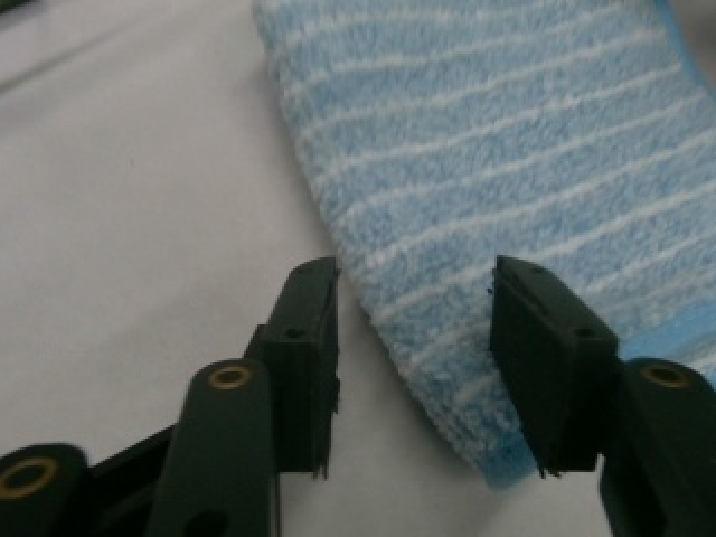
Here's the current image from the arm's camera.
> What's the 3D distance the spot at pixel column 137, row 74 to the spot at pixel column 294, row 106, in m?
0.060 m
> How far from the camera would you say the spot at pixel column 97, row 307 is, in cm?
12.5 cm
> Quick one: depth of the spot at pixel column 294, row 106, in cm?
13.4 cm
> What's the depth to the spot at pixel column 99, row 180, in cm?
13.9 cm
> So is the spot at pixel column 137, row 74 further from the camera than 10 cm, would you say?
yes
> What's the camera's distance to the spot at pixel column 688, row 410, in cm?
6.1 cm
